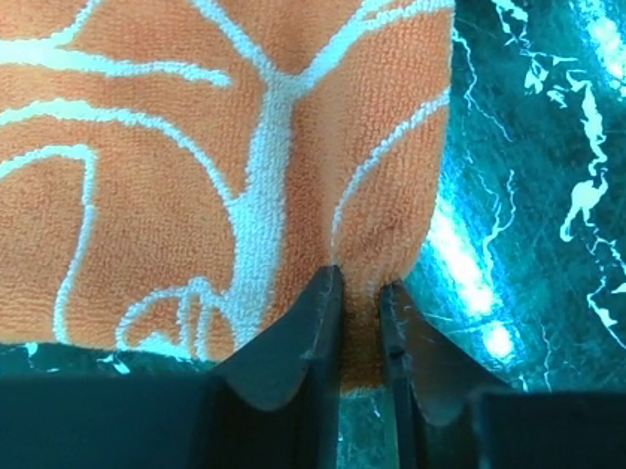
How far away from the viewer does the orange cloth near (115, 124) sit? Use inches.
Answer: 6.0
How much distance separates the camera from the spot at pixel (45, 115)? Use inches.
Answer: 6.0
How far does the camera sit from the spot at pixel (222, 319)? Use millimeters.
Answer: 149
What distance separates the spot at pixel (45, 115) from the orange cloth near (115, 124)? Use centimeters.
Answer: 1.8
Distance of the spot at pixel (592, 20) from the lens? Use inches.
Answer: 6.6
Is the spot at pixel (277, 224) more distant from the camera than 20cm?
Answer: no
